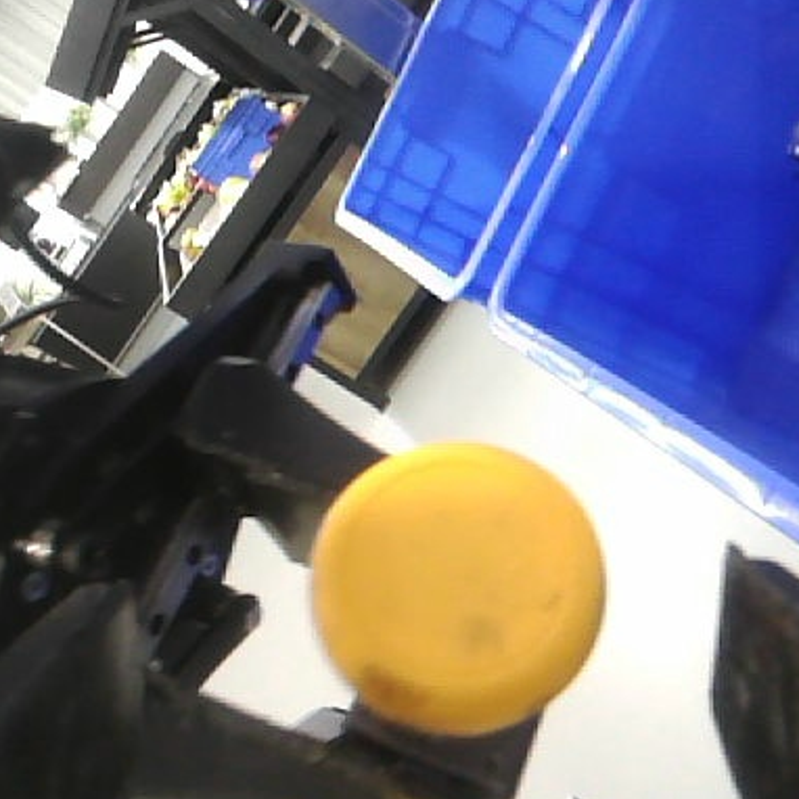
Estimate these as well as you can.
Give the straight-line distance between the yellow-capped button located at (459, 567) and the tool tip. roughly 17 millimeters
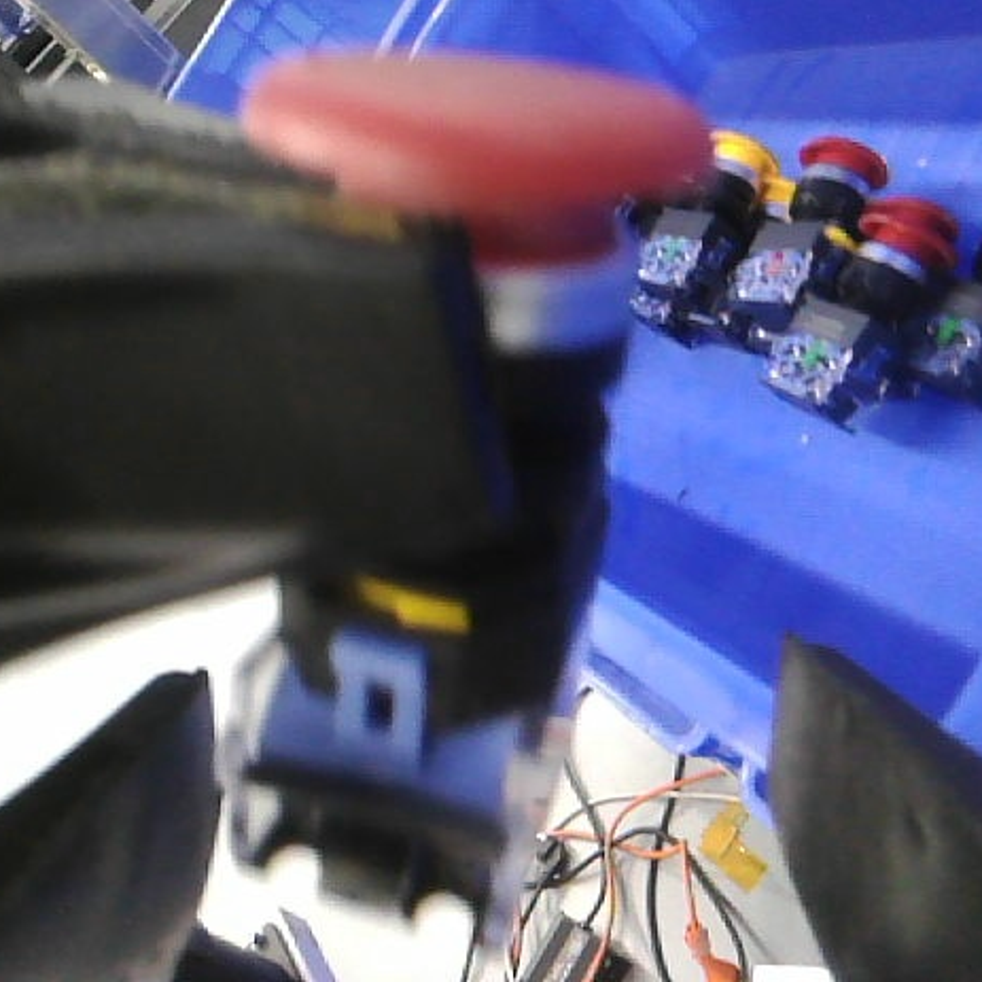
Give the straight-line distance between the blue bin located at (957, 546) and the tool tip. roughly 316 millimeters
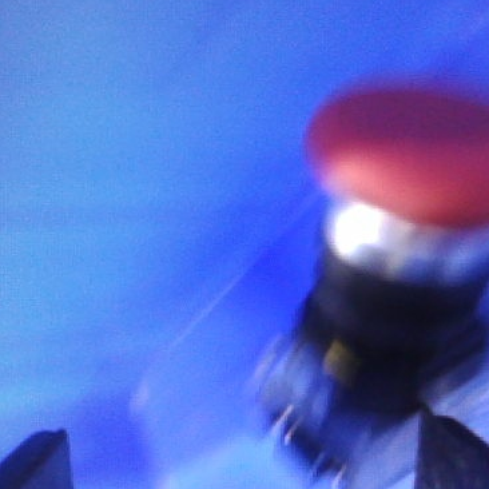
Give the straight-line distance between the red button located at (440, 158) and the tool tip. roughly 62 millimeters
